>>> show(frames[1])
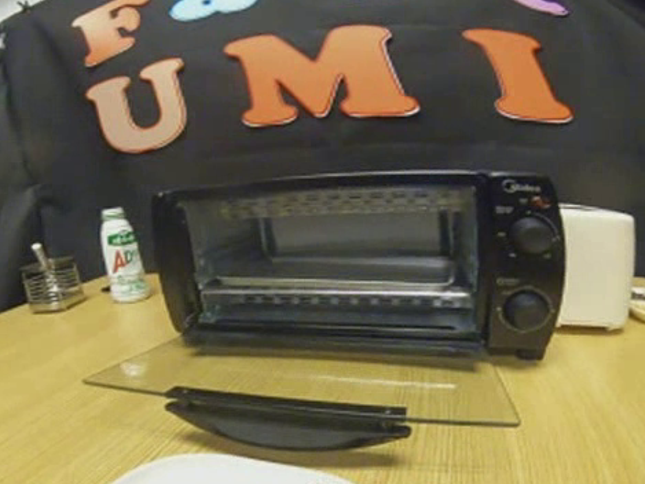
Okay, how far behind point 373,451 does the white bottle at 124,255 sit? 44.8 cm
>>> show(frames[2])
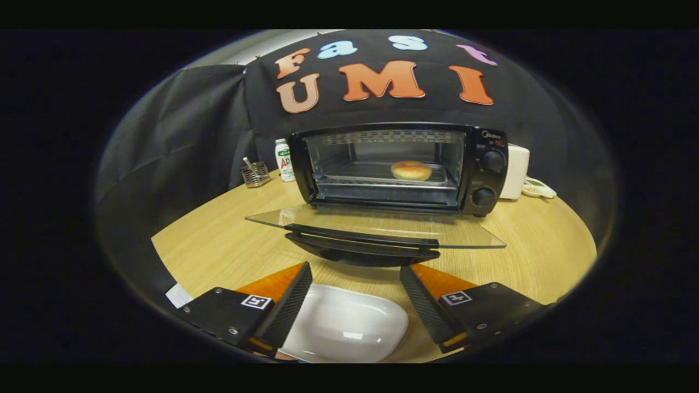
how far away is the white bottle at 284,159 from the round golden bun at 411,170 48.6 cm
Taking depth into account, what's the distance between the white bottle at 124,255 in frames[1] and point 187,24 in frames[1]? 68.5 cm
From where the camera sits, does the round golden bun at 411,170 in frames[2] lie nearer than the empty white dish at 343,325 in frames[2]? No
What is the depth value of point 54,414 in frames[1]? 28.9 cm
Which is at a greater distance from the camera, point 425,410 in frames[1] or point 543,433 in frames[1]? Point 425,410 in frames[1]
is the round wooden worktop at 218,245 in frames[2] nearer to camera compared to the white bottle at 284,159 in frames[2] Yes
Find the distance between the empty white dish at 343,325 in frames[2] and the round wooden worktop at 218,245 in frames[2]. 30.0 cm
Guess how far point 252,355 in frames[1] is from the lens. 42.5 cm
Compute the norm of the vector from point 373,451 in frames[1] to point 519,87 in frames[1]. 85.2 cm
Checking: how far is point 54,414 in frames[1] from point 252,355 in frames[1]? 20.4 cm
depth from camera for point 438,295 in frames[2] 8.0 cm
